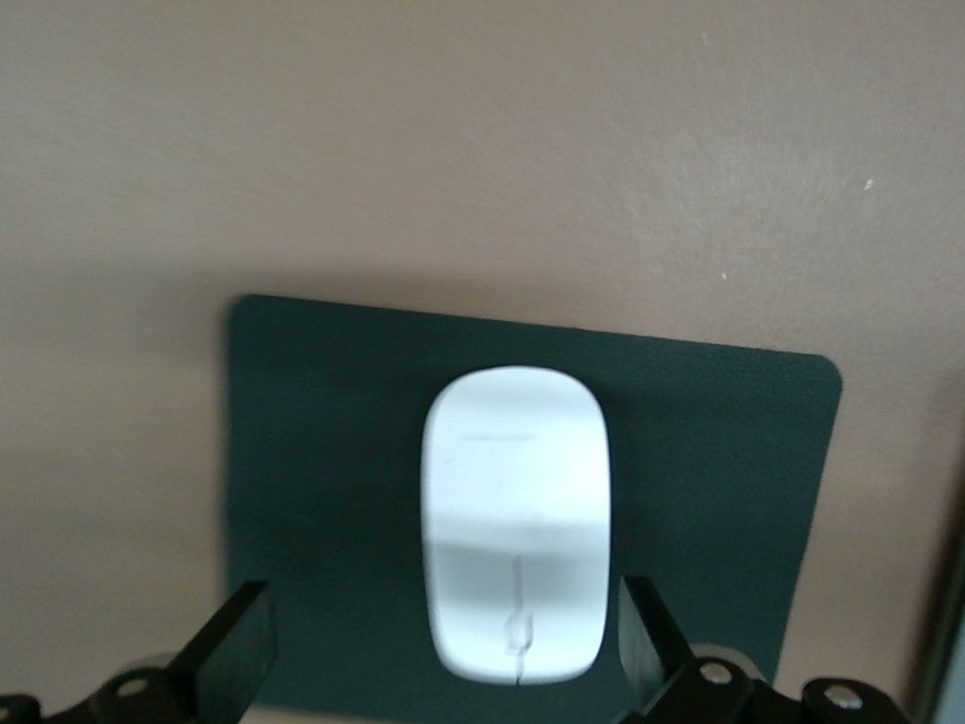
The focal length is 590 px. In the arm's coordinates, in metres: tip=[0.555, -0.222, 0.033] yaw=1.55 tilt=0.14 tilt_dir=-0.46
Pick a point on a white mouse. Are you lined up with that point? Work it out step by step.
White mouse: at (516, 512)
Spot straight below the gripper: (458, 550)
Error right in the image ≈ 0.018 m
Error up in the image ≈ 0.013 m
Image right, in the arm's axes = (cos(yaw), sin(yaw)) = (cos(1.55), sin(1.55)) = (0.021, 1.000)
Image up, in the arm's axes = (-sin(yaw), cos(yaw)) = (-1.000, 0.021)
Move = error right × image right + error up × image up = 0.018 × (0.021, 1.000) + 0.013 × (-1.000, 0.021) = (-0.013, 0.018) m
New position = tip + move = (0.555, -0.222) + (-0.013, 0.018) = (0.542, -0.204) m
Length of the move = √((-0.013)² + 0.018²) = 0.022 m
Lined up (within 0.02 m)? 0.022 ≥ 0.02, so no
